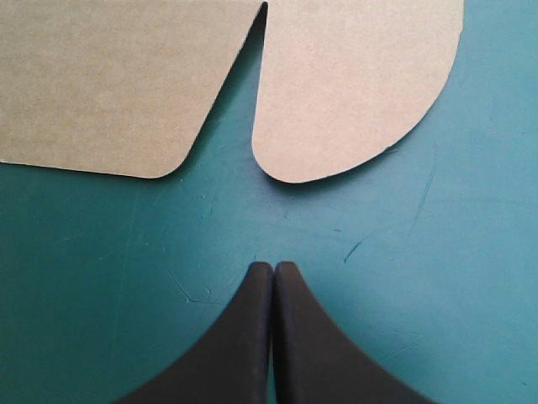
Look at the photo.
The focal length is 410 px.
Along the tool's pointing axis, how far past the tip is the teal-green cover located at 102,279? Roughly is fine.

Approx. 7 centimetres.

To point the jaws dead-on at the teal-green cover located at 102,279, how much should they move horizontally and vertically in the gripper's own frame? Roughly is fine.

8 centimetres left and 4 centimetres down.

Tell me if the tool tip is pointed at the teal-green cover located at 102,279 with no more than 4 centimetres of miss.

No.

